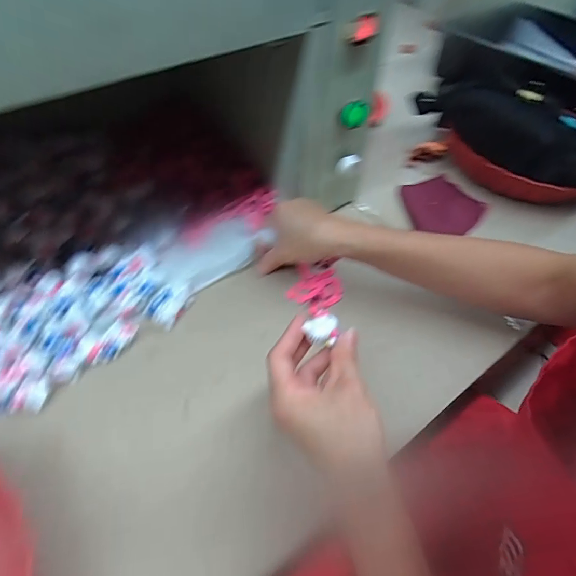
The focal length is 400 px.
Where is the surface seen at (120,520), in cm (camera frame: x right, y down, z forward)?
(-13.9, 19.3, 33.0)

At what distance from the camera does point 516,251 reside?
386 mm

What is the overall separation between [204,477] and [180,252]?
0.785 feet

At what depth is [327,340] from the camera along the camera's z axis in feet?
1.010

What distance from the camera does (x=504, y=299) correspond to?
0.389 m

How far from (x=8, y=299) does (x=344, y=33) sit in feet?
1.287

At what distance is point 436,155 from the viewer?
613 millimetres

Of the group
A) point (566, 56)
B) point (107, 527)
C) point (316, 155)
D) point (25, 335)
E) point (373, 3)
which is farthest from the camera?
point (373, 3)

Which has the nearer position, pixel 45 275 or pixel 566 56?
pixel 45 275

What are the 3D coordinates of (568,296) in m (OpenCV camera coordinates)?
(0.260, 0.007, 0.367)

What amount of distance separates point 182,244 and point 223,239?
48 millimetres

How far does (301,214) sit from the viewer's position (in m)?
0.418

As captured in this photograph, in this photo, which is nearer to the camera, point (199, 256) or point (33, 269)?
point (33, 269)

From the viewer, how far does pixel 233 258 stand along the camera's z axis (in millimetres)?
465

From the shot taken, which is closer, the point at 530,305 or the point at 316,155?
the point at 530,305

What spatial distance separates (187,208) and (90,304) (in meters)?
0.161

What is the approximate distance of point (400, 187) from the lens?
570 mm

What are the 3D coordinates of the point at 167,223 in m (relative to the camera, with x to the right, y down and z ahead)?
(-0.143, -0.076, 0.468)

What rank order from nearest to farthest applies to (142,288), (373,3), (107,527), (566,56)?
(107,527), (142,288), (566,56), (373,3)

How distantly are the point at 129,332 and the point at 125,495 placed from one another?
14.7cm

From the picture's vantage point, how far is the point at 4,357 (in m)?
0.347

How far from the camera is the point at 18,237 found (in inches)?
15.17

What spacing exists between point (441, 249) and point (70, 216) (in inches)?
15.36
